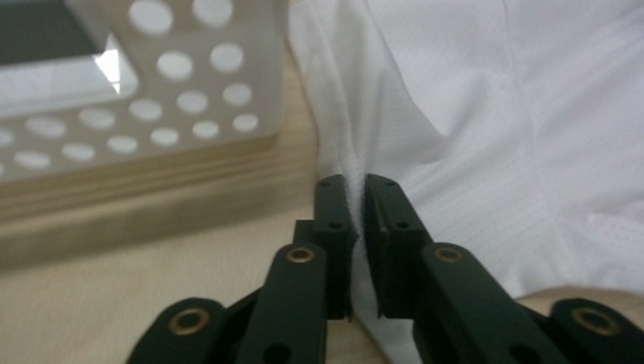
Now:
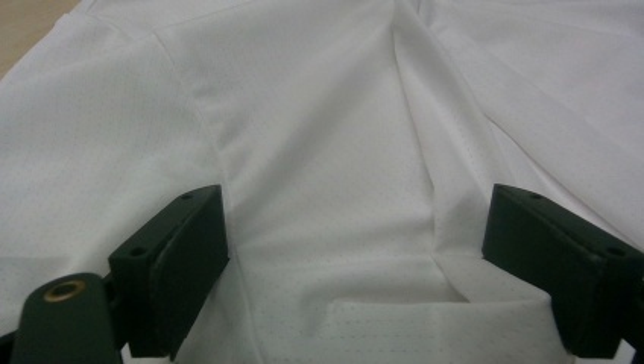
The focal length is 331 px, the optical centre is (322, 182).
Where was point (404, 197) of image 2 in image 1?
out of view
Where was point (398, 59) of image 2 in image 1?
out of view
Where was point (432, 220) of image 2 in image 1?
out of view
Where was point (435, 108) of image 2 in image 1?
out of view
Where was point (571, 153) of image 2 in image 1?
out of view
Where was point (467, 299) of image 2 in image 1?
out of view
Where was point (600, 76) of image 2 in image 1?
out of view
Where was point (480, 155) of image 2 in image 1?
out of view
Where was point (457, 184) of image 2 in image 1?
out of view
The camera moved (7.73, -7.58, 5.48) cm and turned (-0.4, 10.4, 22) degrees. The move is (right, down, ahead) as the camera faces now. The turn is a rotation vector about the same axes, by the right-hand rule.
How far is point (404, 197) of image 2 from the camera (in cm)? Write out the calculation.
Same point in image 1: out of view, so can't triangulate
Depth by eye ≈ 10.4 cm
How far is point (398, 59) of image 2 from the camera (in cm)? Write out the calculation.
Same point in image 1: out of view, so can't triangulate
Depth by eye ≈ 14.6 cm
